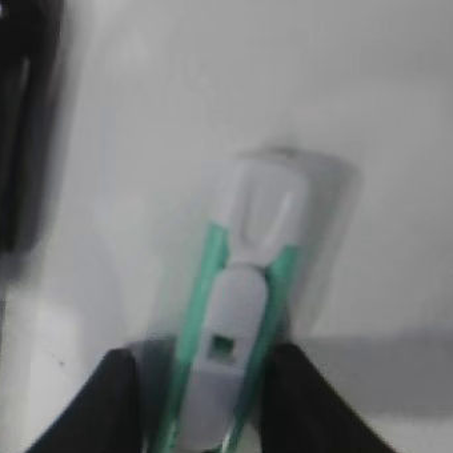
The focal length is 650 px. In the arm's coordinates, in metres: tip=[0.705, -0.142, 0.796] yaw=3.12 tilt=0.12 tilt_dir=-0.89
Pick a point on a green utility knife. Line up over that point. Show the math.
Green utility knife: at (221, 391)
Spot straight below the gripper: (198, 368)
Gap right in the picture ≈ 0.004 m
Gap up in the picture ≈ 0.005 m (as if seen from straight overhead; perspective puts the point's pixel below the landing spot)
Picture right, in the arm's axes = (cos(yaw), sin(yaw)) = (cos(3.12), sin(3.12)) = (-1.000, 0.022)
Picture up, in the arm's axes = (-sin(yaw), cos(yaw)) = (-0.022, -1.000)
Move = gap right × picture right + gap up × picture up = 0.004 × (-1.000, 0.022) + 0.005 × (-0.022, -1.000) = (-0.004, -0.005) m
Goal = tip + move = (0.705, -0.142) + (-0.004, -0.005) = (0.701, -0.147) m
Length of the move = √((-0.004)² + (-0.005)²) = 0.006 m
Lined up before the move (within 0.02 m)? 0.006 < 0.02, so yes
